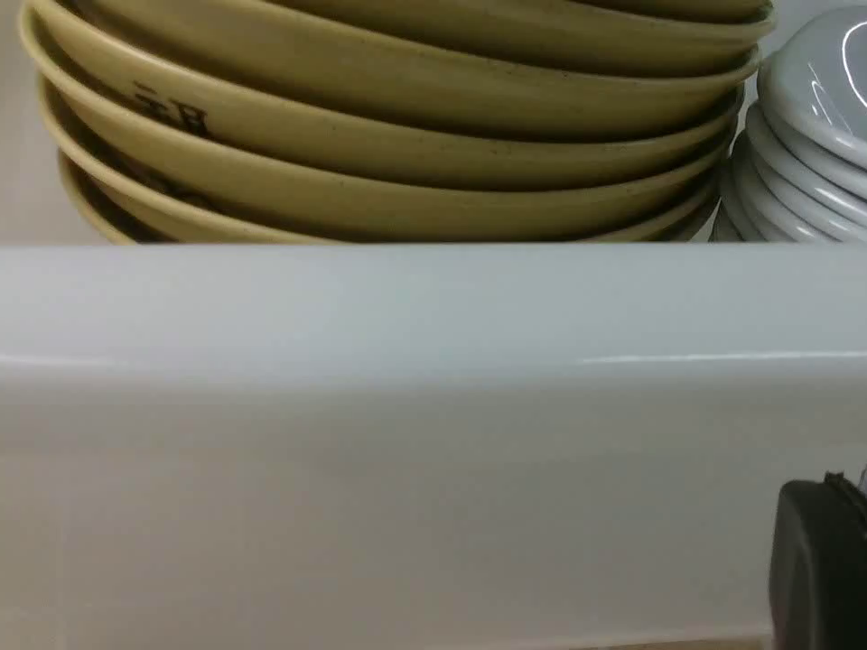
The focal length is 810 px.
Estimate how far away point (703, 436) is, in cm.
12.3
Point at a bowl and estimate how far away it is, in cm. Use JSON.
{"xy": [357, 70], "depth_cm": 16.7}
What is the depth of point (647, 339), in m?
0.115
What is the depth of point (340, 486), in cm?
12.5
